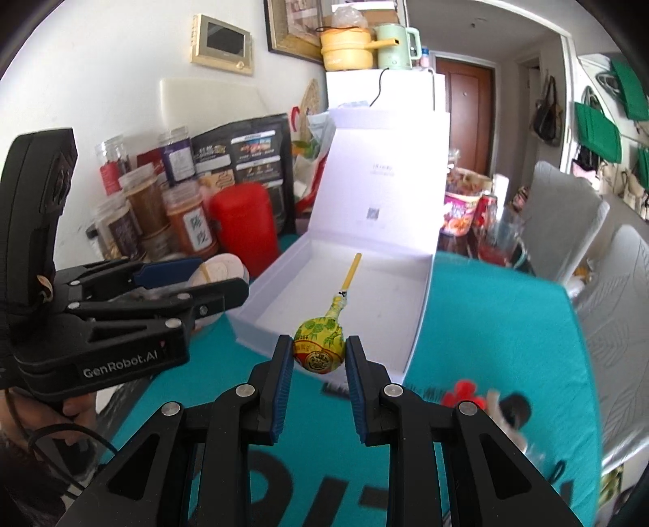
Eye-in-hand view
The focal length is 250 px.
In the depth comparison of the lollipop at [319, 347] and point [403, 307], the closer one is the lollipop at [319, 347].
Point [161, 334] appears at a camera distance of 3 in.
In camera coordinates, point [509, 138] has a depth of 82 in.
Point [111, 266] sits 5 in from the camera.
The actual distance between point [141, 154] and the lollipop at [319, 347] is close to 19 in.
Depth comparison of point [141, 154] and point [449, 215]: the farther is point [449, 215].
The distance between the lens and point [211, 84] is 17 in.
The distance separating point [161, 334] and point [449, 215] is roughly 22 in.
